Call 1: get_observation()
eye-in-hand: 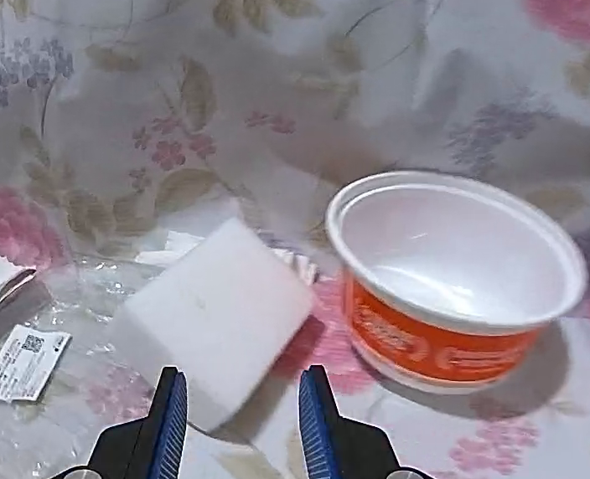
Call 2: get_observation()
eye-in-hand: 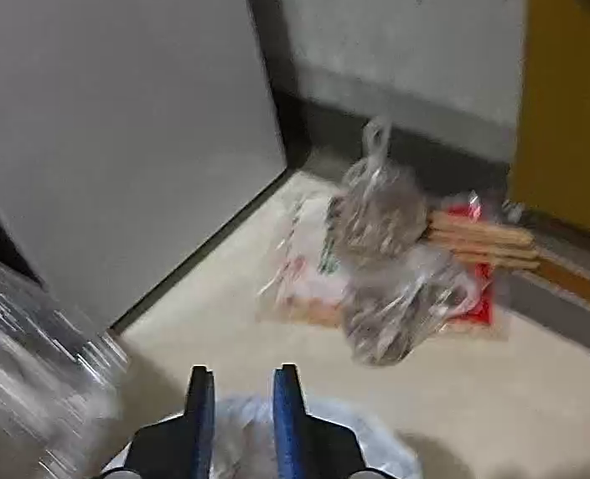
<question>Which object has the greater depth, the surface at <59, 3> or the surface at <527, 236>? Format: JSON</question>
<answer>{"value": "surface at <527, 236>"}</answer>
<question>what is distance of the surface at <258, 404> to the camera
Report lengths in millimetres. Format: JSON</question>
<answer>{"value_mm": 389}</answer>
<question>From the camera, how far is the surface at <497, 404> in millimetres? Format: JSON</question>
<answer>{"value_mm": 628}</answer>
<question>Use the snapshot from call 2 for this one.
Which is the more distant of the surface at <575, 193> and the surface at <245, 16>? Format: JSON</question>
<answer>{"value": "surface at <245, 16>"}</answer>
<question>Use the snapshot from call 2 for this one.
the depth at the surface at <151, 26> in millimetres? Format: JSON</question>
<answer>{"value_mm": 645}</answer>
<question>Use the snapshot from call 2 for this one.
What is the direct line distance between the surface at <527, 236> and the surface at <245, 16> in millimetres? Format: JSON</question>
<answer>{"value_mm": 578}</answer>
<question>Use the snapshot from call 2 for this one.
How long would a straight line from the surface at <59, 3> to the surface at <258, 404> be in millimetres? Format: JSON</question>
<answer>{"value_mm": 503}</answer>
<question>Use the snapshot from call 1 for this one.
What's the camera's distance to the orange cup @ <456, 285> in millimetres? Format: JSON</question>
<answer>{"value_mm": 337}</answer>
